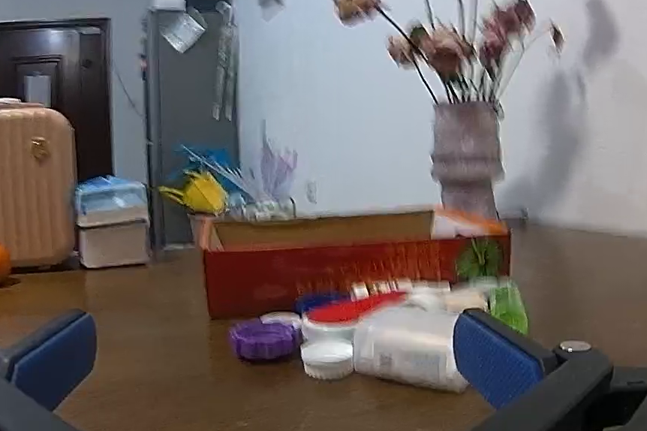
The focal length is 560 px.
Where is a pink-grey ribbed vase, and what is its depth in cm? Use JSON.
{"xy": [464, 154], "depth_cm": 95.6}
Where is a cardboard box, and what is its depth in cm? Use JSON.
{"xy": [260, 266], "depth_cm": 54.5}
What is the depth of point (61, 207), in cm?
76.9
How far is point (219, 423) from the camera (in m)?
0.325
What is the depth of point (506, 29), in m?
0.861
